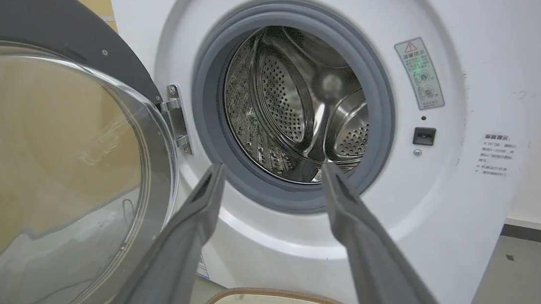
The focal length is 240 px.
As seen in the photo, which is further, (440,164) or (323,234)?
(323,234)

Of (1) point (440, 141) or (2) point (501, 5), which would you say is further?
(1) point (440, 141)

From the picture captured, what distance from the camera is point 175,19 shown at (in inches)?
15.06

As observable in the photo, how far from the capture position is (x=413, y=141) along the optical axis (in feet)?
0.973

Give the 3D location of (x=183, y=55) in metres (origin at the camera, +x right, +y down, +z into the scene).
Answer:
(-0.148, -0.164, 0.412)

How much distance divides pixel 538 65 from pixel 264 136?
0.614m

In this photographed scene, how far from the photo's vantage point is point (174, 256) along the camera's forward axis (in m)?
0.067

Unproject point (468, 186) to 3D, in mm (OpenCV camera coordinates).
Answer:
(226, 39, 271)

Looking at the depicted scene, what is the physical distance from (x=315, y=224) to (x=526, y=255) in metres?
0.709

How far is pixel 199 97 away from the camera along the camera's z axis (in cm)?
43.1

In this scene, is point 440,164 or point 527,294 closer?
point 440,164

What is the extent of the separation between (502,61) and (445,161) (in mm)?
118

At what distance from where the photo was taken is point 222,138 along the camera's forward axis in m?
0.494

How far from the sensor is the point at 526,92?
21.7cm

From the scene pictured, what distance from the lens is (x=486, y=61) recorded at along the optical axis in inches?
8.82

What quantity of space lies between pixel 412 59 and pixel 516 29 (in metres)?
0.088

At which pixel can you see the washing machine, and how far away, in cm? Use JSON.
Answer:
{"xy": [448, 218], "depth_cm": 29.5}

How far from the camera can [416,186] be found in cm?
31.5
